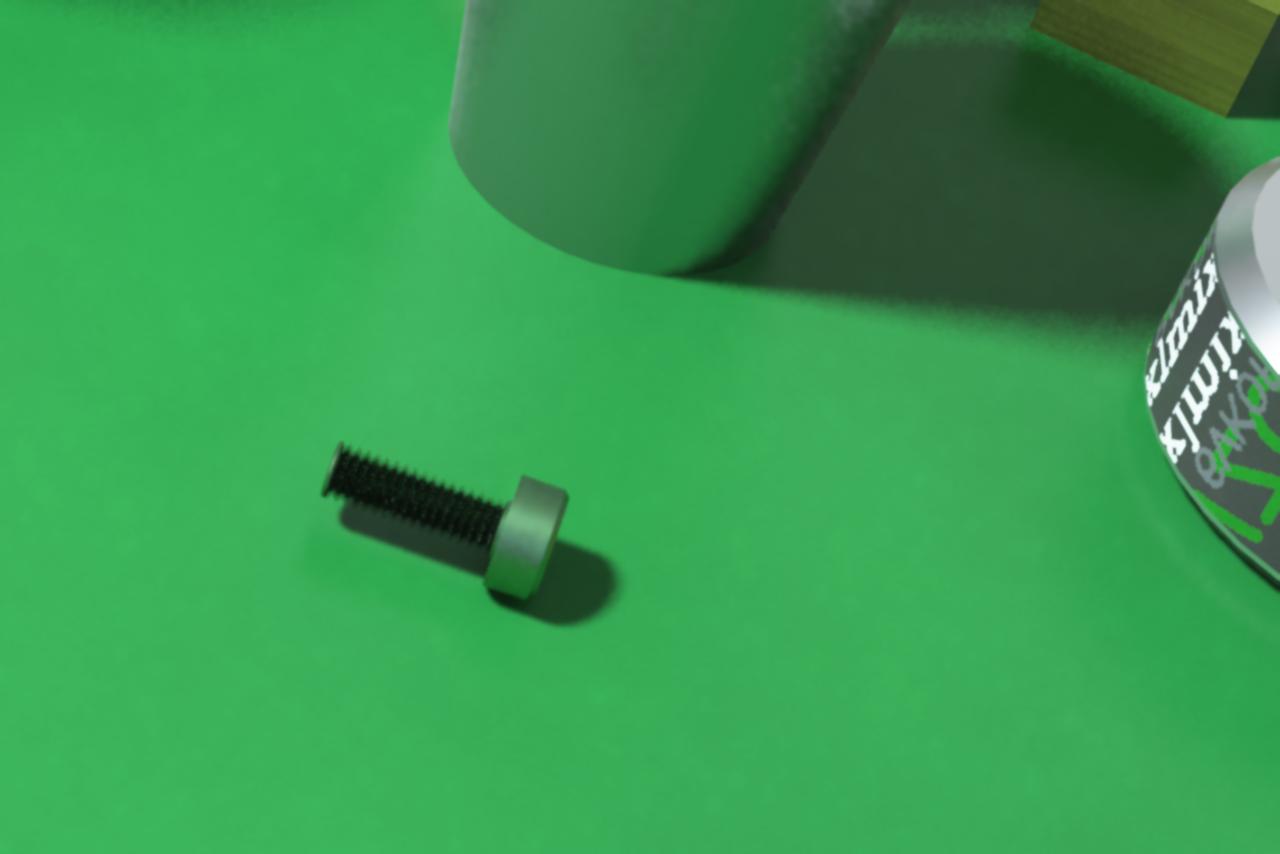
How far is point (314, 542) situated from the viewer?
15.31 inches

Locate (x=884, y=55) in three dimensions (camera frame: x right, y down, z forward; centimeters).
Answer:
(4.1, -6.3, 51.2)

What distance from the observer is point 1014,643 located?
1.356 ft

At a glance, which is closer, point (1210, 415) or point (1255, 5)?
point (1210, 415)

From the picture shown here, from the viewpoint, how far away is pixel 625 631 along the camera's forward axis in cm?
39.3

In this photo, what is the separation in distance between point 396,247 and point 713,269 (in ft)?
0.161

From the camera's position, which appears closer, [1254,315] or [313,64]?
[1254,315]

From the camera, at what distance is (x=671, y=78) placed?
42.0cm

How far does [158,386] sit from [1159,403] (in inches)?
5.84

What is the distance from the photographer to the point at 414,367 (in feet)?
1.376

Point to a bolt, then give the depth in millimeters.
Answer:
(500, 529), 386 millimeters

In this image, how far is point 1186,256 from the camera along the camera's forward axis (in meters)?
0.494

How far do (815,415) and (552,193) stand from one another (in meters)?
0.050

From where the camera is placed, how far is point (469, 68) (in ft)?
1.462

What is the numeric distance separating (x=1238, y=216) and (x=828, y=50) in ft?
0.226

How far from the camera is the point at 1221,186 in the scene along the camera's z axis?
1.682ft

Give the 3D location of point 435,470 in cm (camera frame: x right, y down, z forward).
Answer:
(-2.7, 0.6, 40.5)
